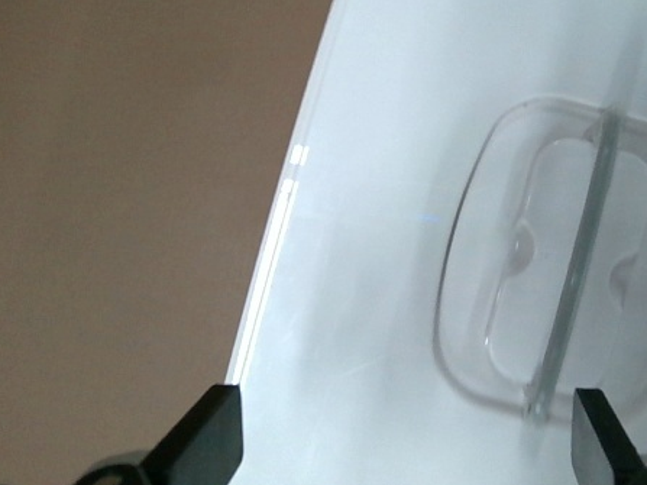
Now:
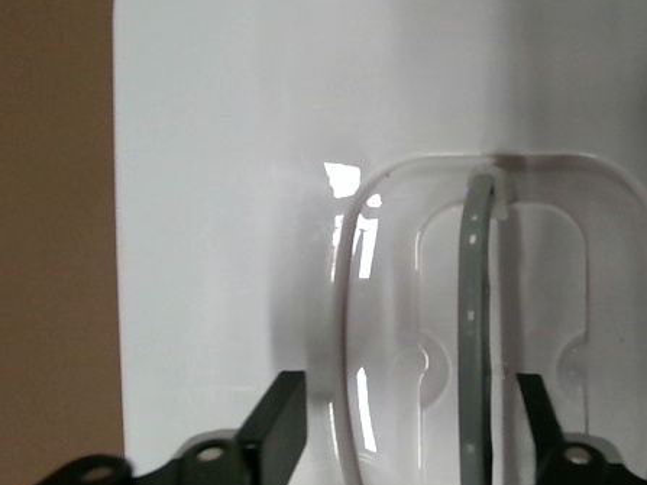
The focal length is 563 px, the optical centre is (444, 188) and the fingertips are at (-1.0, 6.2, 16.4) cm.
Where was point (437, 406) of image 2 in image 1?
[517, 279]
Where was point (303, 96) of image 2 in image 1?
[485, 32]
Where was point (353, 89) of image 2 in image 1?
[523, 37]
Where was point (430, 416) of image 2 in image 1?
[509, 286]
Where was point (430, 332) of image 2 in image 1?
[527, 223]
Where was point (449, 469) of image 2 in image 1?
[514, 331]
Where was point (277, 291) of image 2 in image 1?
[424, 162]
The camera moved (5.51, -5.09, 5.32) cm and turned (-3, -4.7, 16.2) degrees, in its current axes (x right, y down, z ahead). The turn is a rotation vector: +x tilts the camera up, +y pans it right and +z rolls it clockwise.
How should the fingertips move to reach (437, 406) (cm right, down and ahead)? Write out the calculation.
Same point in image 1: (517, 279)
Lens distortion: small
With the camera's turn undone = (517, 279) rotated by (3, 4.7, -16.2) degrees = (582, 220)
Parallax in y = 220 - 406 = -186 px
Pixels from centre = 220 - 188 = 32 px
Depth = (focal length · move down - pixels from centre · move ahead) / parallax = (563 · (-5.09) - 32 · 5.32) / (-186) = (-2865.67 - 170.24) / (-186) = -3035.91 / (-186) = 16.3 cm
Right of the camera = (x - centre x) · depth / focal length = (437 - 444) · 16.3 / 563 = -0.2 cm
Down from the camera = (y - centre y) · depth / focal length = (406 - 188) · 16.3 / 563 = 6.3 cm
Offset = (right, down, depth) - fingertips = (-0.2, 6.3, 16.3) - (-1.0, 6.2, 16.4) = (0.8, 0.1, -0.1) cm
Between the fingers? yes
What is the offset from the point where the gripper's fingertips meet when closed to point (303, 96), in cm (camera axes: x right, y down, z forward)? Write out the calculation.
Same point in image 1: (485, 32)
Lens distortion: small
With the camera's turn undone = (485, 32) rotated by (3, 4.7, -16.2) degrees = (482, -13)
Parallax in x = 482 - 303 = 179 px
Pixels from centre = 482 - 444 = 38 px
Depth = (focal length · move right - pixels from centre · move ahead) / parallax = (563 · 5.51 - 38 · 5.32) / 179 = (3102.13 - 202.16) / 179 = 2899.97 / 179 = 16.2 cm
Right of the camera = (x - centre x) · depth / focal length = (303 - 444) · 16.2 / 563 = -4.1 cm
Down from the camera = (y - centre y) · depth / focal length = (96 - 188) · 16.2 / 563 = -2.6 cm
Offset = (right, down, depth) - fingertips = (-4.1, -2.6, 16.2) - (-1.0, 6.2, 16.4) = (-3.1, -8.8, -0.2) cm
Between the fingers? no
